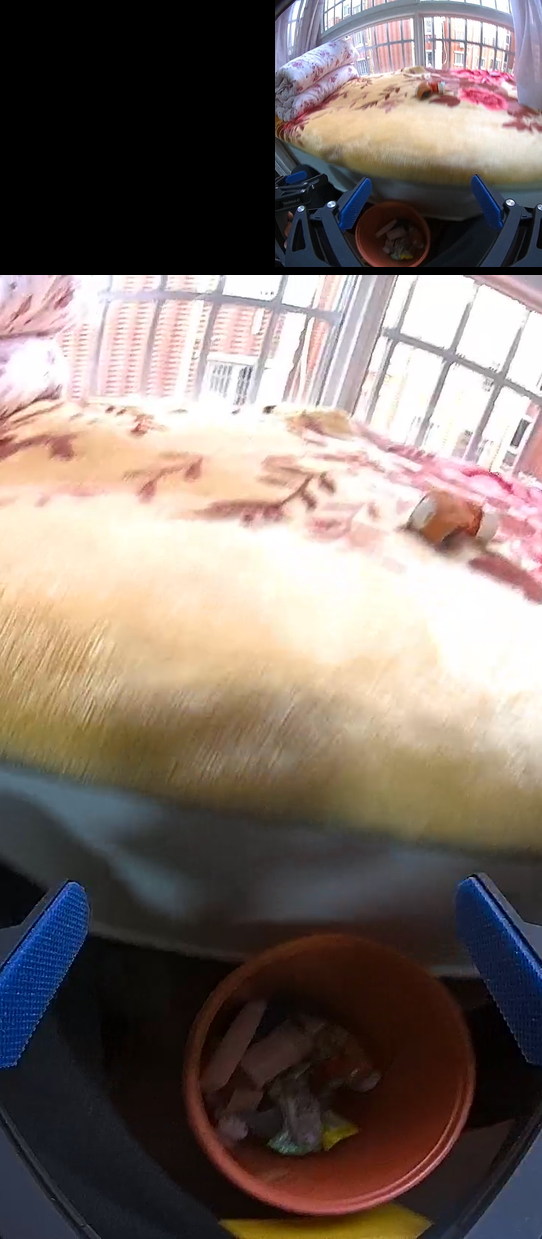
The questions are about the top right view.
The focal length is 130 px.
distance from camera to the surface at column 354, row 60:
72.8 cm.
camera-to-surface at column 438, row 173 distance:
18.7 cm.
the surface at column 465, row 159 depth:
17.9 cm.
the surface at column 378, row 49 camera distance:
81.8 cm.
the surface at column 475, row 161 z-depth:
17.4 cm.
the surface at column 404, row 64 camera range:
85.3 cm.
